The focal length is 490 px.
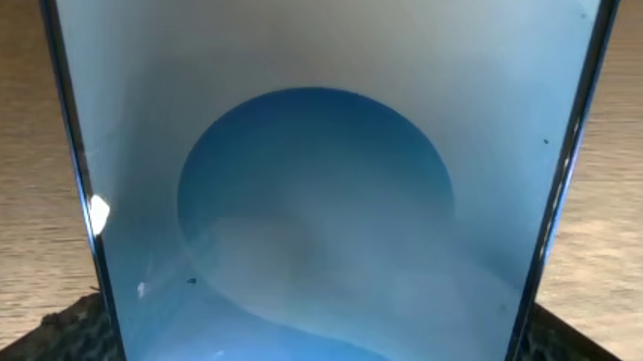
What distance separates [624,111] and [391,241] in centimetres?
12.8

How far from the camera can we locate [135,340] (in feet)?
0.300

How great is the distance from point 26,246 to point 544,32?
0.179 meters

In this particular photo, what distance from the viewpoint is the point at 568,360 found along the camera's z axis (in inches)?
2.94

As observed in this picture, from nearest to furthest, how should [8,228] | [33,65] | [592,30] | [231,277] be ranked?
[592,30] < [231,277] < [33,65] < [8,228]

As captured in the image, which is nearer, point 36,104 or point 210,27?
point 210,27

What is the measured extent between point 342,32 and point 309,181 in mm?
24

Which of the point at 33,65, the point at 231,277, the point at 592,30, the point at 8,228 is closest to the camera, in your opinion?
the point at 592,30

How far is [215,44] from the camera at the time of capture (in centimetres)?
6.9

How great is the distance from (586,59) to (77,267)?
0.575 feet

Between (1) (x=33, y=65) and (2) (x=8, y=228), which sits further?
(2) (x=8, y=228)

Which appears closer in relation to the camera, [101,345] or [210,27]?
[210,27]

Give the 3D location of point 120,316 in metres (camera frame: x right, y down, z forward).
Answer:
(-0.036, 0.025, 0.089)

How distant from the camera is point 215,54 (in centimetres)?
7.0

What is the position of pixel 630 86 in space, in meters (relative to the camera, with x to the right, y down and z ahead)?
(0.104, -0.032, 0.160)

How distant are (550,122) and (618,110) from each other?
0.116 m

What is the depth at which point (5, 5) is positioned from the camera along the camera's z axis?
140 millimetres

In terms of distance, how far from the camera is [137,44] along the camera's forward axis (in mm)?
69

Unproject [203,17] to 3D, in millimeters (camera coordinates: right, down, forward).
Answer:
(-17, -23, 67)

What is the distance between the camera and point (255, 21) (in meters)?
0.067

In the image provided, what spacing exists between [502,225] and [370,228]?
0.070 ft

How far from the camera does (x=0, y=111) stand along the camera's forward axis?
15.3 centimetres

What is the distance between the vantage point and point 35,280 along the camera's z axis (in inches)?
7.07
